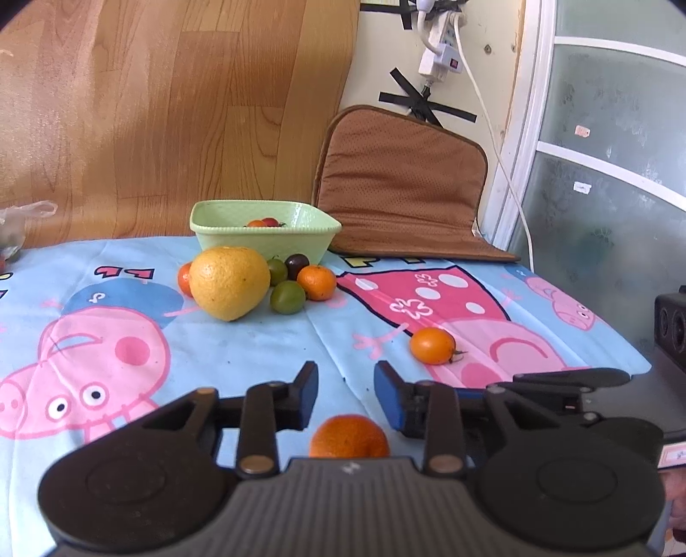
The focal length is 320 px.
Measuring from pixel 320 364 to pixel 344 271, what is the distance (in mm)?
165

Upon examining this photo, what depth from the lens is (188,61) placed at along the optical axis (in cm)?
31.6

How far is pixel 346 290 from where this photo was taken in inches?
12.95

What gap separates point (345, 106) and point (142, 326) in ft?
1.47

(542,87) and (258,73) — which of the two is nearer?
(258,73)

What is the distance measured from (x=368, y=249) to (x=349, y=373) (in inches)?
9.22

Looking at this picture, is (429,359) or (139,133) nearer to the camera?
(429,359)

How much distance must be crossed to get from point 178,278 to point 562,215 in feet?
2.17

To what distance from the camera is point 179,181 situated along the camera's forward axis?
1.380 ft

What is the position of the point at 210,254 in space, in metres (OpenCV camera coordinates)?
(-0.106, -0.031, 0.223)

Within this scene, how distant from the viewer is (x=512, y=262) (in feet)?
1.77

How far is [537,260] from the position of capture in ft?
2.00

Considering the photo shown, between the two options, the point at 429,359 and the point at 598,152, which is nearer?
the point at 429,359

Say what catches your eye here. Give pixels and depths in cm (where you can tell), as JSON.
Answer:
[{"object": "big yellow citrus", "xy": [230, 282], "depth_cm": 21.8}, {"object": "mandarin", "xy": [316, 282], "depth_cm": 29.3}, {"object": "dark tomato", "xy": [297, 263], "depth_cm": 32.1}, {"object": "green bowl", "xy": [266, 233], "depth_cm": 30.8}, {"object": "brown cushion", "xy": [403, 184], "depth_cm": 55.6}, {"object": "black box", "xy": [671, 326]}]

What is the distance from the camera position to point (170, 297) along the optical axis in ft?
0.86

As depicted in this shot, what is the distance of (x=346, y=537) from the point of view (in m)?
0.04

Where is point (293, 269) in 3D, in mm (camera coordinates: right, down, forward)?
(-59, -26, 321)

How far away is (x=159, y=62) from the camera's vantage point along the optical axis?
29.9cm
